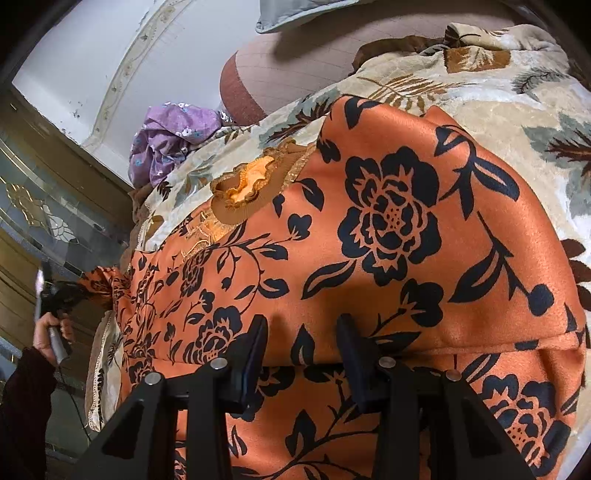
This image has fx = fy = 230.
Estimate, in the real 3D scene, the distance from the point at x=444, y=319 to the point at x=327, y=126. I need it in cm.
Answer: 12.7 cm
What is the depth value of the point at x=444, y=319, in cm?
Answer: 8.4 cm
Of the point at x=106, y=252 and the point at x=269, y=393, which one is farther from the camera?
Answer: the point at x=106, y=252
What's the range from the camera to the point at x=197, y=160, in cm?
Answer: 46.3 cm
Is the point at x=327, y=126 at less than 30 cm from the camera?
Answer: yep
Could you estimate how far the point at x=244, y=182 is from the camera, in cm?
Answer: 24.6 cm
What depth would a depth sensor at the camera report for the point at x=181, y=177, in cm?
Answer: 49.3 cm
